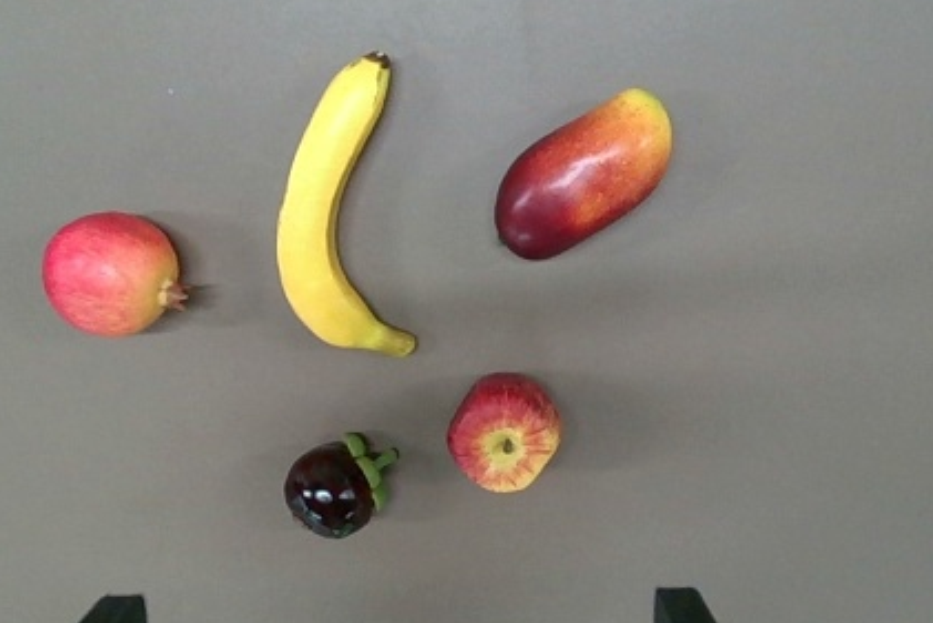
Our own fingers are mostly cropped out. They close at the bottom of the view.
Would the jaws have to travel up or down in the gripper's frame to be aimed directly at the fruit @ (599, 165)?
Up
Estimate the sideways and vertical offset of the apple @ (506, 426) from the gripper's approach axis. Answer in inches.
Right 1.5 in, down 2.1 in
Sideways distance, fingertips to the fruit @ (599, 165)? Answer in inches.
Right 3.5 in
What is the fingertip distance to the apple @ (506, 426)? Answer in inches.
14.2 in
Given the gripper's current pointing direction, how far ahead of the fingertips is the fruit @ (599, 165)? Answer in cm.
33.6 cm
